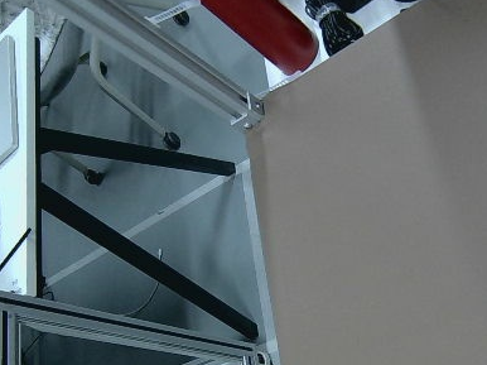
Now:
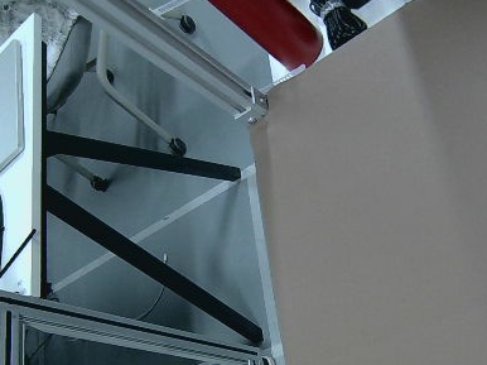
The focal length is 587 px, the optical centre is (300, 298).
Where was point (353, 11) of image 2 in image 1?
[349, 16]
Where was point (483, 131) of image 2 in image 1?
[477, 142]
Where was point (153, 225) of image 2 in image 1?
[147, 219]
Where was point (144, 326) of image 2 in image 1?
[139, 324]
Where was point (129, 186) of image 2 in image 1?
[123, 180]
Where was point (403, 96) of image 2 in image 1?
[398, 104]
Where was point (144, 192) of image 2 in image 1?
[138, 186]
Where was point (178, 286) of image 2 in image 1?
[173, 282]
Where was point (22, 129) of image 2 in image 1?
[15, 127]
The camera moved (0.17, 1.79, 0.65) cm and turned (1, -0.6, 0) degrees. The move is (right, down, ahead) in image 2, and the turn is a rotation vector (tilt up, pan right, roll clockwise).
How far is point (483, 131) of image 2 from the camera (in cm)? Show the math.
Same point in image 1: (477, 142)
Lens distortion: small
Without the rotation = (477, 142) rotated by (-1, 0.6, 0) degrees = (483, 152)
Disparity in y = 152 - 131 = 21 px
Pixels from centre = 152 - 298 = -146 px
Depth = (focal length * move down - pixels from centre * move ahead) / disparity = (587 * 1.79 - (-146) * 0.65) / 21 = (1050.73 - (-94.9)) / 21 = 1145.63 / 21 = 54.6 cm
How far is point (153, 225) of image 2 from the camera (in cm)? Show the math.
Same point in image 1: (147, 219)
Lens distortion: small
Without the rotation = (147, 219) rotated by (-1, 0.6, 0) degrees = (154, 230)
Disparity in y = 230 - 225 = 5 px, too small to triangulate
Depth by eye: about 205.6 cm
